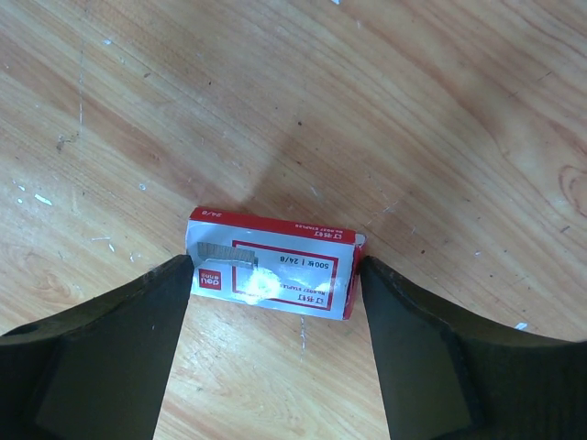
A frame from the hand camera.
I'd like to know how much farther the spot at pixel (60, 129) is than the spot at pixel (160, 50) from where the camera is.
Estimated 0.021 m.
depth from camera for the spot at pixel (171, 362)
Roughly 0.126 m.
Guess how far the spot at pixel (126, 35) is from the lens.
Roughly 0.128 m from the viewpoint.
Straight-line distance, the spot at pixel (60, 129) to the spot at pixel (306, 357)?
About 0.154 m.
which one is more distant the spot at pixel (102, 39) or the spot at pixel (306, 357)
The spot at pixel (306, 357) is deeper.
